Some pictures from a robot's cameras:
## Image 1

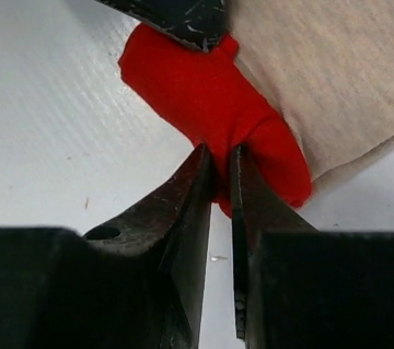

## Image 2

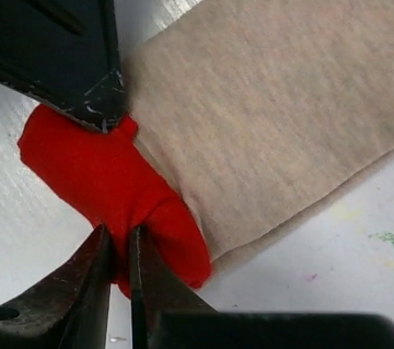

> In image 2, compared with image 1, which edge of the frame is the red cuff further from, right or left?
right
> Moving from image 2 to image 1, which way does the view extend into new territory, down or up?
down
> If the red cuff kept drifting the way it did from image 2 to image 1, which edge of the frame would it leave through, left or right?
right
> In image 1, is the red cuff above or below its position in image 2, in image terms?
above
